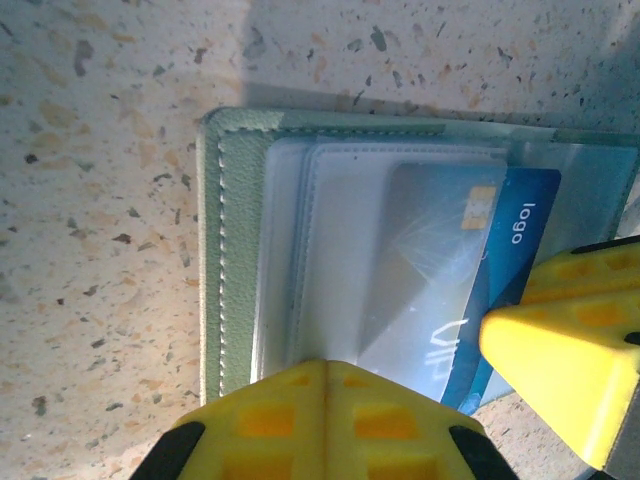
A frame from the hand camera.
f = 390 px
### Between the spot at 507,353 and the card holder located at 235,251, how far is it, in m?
0.081 m

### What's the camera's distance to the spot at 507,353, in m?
0.108 m

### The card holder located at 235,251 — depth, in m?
0.078 m

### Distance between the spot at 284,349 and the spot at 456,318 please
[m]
0.051 m

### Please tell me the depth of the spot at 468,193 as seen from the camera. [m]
0.094 m

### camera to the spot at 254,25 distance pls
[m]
0.067 m

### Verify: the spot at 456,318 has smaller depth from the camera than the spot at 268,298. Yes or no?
No

